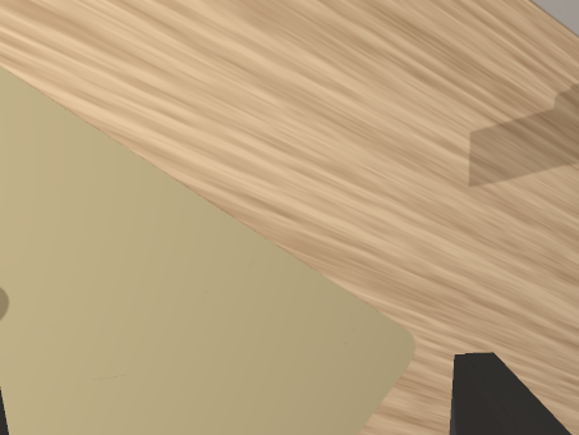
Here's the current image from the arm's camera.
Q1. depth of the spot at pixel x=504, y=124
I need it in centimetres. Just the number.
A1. 26.6

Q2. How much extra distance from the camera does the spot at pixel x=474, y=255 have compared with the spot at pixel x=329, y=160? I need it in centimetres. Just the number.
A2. 3.9

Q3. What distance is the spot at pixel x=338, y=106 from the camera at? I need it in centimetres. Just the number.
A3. 23.6

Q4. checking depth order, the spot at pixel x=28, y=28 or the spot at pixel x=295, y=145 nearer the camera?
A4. spot at pixel x=28, y=28

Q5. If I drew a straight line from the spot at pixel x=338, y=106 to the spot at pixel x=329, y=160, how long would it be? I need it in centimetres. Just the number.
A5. 2.2

